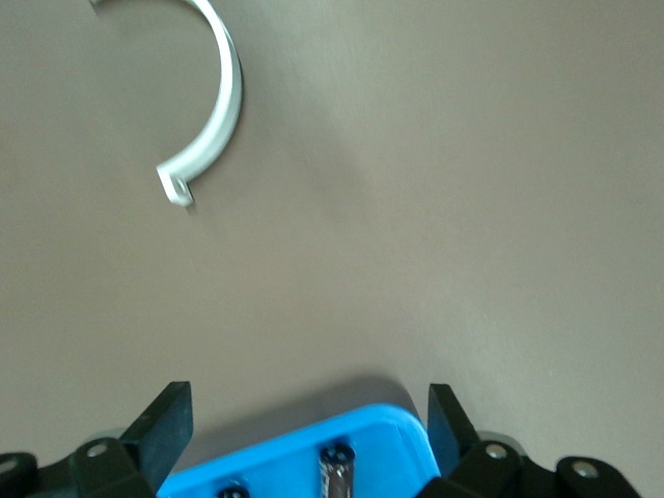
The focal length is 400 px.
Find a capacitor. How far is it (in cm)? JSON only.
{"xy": [337, 457], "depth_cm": 32.2}
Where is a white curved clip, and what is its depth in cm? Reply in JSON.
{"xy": [178, 170], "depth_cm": 30.4}
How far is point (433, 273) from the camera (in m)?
0.319
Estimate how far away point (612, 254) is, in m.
0.307
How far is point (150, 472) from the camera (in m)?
0.119
